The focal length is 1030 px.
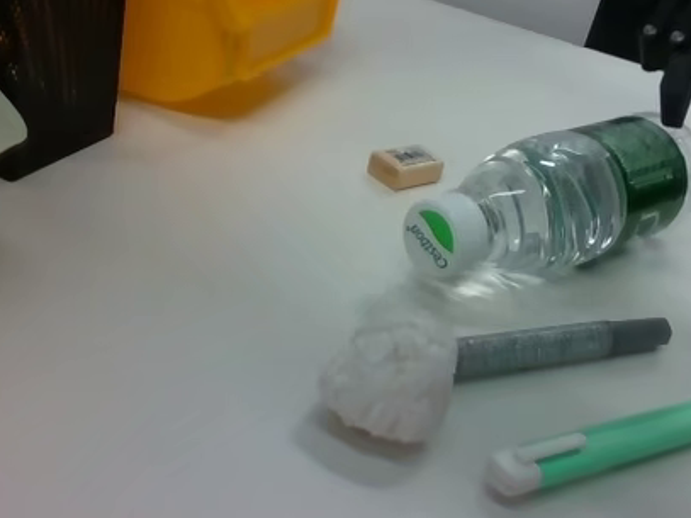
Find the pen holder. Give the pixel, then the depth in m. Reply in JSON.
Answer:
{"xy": [4, 2], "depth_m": 0.397}

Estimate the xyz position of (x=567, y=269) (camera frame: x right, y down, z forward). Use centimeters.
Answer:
(10.1, 0.5, 46.9)

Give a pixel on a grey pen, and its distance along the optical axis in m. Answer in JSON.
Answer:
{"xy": [559, 349], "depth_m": 0.389}

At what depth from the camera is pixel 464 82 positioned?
662 millimetres

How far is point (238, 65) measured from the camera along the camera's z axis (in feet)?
1.622

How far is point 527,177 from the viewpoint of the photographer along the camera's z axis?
41.9cm

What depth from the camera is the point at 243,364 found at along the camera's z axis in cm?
35.8

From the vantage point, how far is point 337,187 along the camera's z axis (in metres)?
0.492

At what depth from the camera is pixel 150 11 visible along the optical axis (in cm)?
49.3

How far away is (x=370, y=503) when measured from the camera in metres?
0.312

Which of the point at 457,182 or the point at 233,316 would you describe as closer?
the point at 233,316

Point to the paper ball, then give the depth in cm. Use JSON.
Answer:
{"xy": [389, 376], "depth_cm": 32.0}

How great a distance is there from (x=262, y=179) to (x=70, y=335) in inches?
6.12

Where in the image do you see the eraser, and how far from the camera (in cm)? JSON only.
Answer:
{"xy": [403, 167], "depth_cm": 49.6}

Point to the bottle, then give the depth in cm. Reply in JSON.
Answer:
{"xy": [571, 194], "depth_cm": 42.5}

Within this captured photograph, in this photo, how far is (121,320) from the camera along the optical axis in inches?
14.35

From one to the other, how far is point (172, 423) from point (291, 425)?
3.8 cm

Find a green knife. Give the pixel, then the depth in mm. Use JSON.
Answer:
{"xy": [615, 447], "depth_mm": 338}

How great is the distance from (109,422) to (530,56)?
507 millimetres

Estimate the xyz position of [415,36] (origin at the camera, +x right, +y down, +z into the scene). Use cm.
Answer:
(4.8, -15.5, 72.0)

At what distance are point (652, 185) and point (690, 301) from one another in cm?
5.8

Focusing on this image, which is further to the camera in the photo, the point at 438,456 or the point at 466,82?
the point at 466,82

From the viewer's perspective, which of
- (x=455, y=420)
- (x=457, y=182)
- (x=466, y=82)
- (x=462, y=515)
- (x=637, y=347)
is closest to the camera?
(x=462, y=515)
